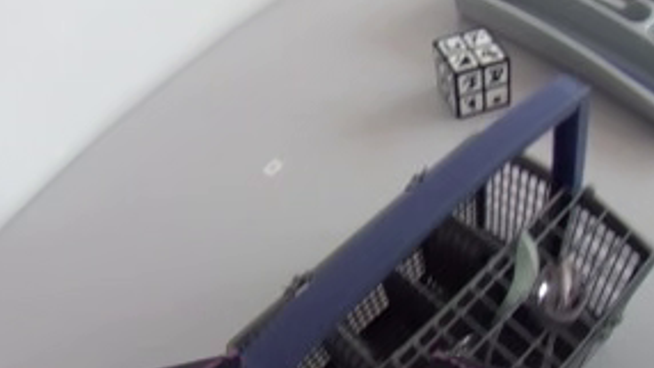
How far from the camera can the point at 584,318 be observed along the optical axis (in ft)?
0.804

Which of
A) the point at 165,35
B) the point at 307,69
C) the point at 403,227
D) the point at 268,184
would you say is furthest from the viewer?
the point at 165,35

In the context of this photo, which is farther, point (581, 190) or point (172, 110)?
point (172, 110)

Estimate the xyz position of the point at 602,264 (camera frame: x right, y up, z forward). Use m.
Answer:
(0.164, -0.044, 0.275)

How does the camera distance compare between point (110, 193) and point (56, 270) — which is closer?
point (56, 270)

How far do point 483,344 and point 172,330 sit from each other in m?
0.299

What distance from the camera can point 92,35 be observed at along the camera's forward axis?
1.996 ft

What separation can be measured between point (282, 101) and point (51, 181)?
0.337m

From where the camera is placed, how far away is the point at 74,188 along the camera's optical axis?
24.18 inches

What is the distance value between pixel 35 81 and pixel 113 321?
33.3cm

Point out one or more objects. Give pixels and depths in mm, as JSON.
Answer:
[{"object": "blue arched handle", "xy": [412, 238], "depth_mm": 189}]

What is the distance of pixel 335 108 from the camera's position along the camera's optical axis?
1.883 ft

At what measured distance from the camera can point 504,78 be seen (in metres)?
0.487

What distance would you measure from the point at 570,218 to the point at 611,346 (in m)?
0.135

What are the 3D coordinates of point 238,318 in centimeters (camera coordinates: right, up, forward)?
(-7.7, -11.6, 43.5)

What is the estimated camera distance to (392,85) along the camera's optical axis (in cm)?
57.4

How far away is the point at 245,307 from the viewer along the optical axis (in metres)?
0.441

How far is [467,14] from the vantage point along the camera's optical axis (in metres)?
0.608
